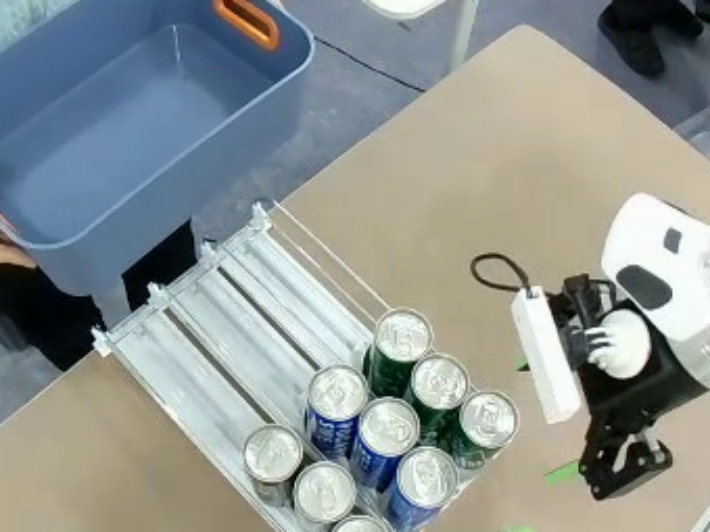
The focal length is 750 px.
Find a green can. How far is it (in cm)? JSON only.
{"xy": [439, 387], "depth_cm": 63.2}
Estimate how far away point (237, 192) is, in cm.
196.2
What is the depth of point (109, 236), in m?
0.527
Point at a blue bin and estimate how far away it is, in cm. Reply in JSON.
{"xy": [136, 101], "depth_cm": 65.3}
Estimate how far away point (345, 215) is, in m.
0.867
